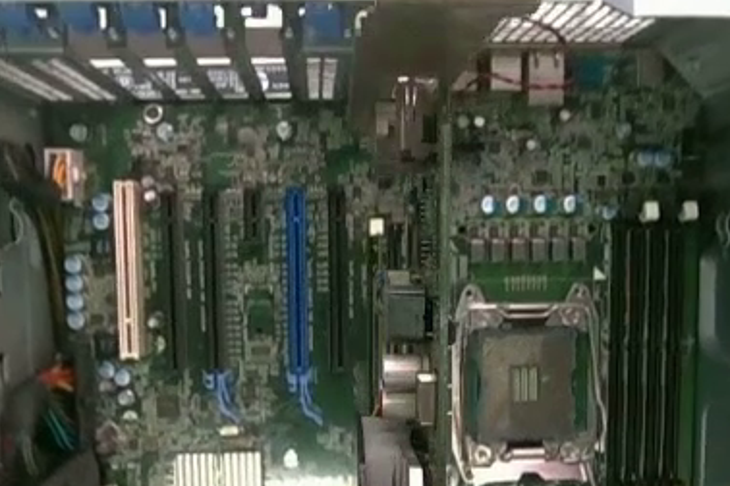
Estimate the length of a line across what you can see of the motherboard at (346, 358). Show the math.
Actual size ≈ 31.2 cm
Opposite edges: (80, 384), (691, 325)
Size in pixels = √((691 - 80)² + (384 - 325)²) = 614 px
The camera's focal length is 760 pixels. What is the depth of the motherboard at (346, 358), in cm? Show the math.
Depth = focal length · actual size / size in pixels = 760 · 31.2 / 614 = 38.6 cm
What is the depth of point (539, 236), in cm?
38.7
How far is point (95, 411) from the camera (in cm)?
37.9
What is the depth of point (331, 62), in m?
0.289
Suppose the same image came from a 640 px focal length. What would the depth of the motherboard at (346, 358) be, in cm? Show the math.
Depth = focal length · actual size / size in pixels = 640 · 31.2 / 614 = 32.5 cm
